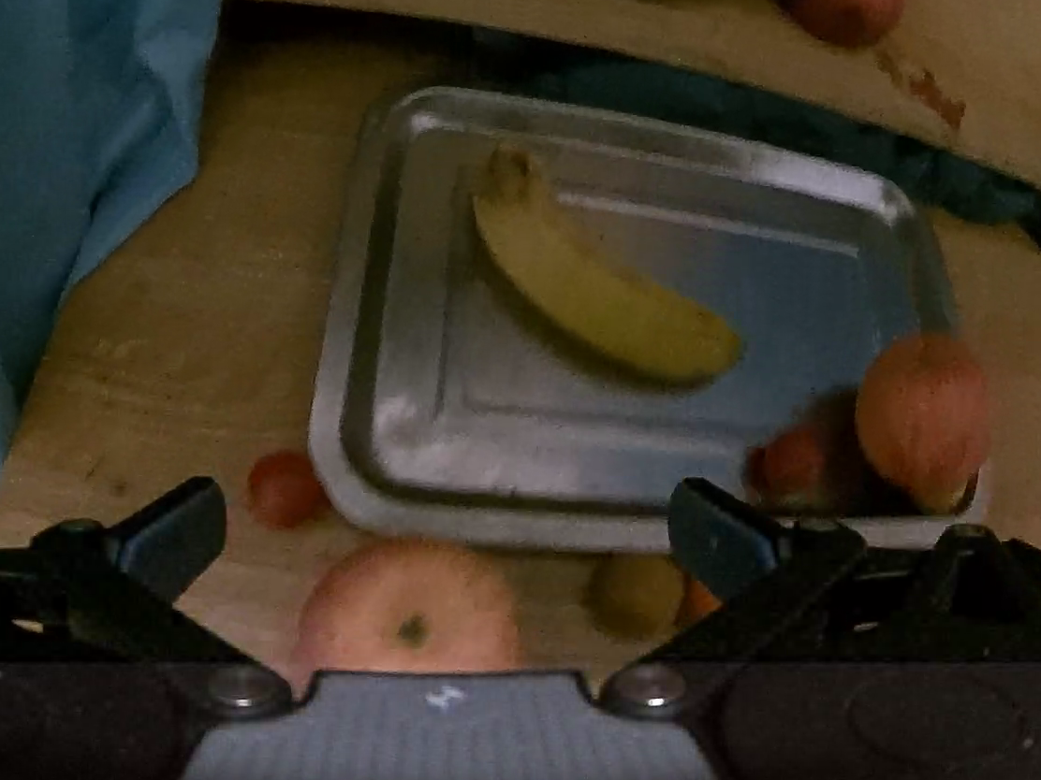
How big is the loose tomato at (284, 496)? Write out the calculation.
Real size ~ 2.5 cm
Opposite edges: (266, 456), (299, 527)
Size in the image = sqrt((299 - 266)**2 + (527 - 456)**2) = 78 px
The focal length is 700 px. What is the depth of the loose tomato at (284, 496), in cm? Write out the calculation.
Distance = focal length * real size / size in the image = 700 * 2.5 / 78 = 22.4 cm
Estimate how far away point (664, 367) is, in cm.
24.9
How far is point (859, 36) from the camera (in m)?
0.287
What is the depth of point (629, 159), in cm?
31.4
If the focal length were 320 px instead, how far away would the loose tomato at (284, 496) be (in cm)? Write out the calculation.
Distance = focal length * real size / size in the image = 320 * 2.5 / 78 = 10.3 cm
